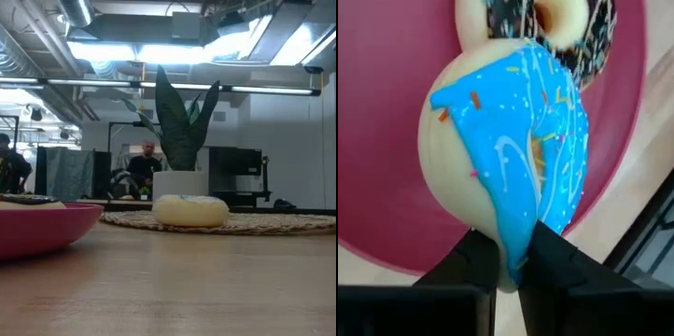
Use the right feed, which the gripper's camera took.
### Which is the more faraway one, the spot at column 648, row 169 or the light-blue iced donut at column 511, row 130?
spot at column 648, row 169

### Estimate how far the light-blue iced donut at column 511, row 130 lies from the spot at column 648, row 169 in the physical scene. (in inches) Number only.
8.2

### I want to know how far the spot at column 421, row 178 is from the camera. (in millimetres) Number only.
138

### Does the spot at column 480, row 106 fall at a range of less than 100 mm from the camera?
Yes.

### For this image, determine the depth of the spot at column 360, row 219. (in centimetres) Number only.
11.6

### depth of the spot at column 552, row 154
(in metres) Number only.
0.096

